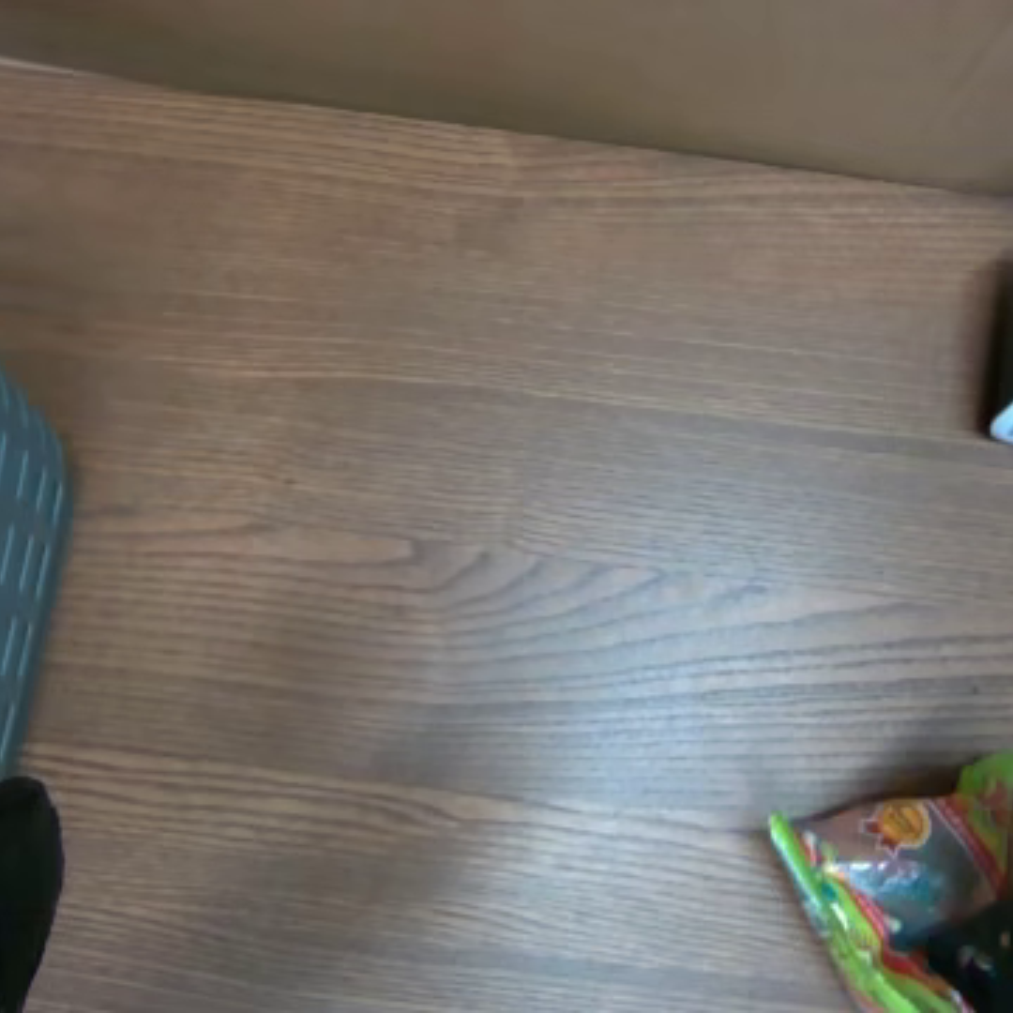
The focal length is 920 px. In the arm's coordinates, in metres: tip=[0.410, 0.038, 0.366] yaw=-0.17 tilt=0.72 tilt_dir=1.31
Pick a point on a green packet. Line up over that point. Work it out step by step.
Green packet: pixel (901, 862)
Where the gripper would land: (468, 771)
Gap right in the picture ≈ 0.199 m
Gap up in the picture ≈ -0.039 m
Picture right, in the arm's axes = (cos(yaw), sin(yaw)) = (cos(-0.17), sin(-0.17)) = (0.986, -0.169)
Picture up, in the arm's axes = (-sin(yaw), cos(yaw)) = (0.169, 0.986)
Move = gap right × picture right + gap up × picture up = 0.199 × (0.986, -0.169) + (-0.039) × (0.169, 0.986) = (0.190, -0.072) m
New position = tip + move = (0.410, 0.038) + (0.190, -0.072) = (0.600, -0.034) m
Distance to move = √(0.190² + (-0.072)²) = 0.203 m
Lined up already (within 0.02 m)? 0.203 ≥ 0.02, so no
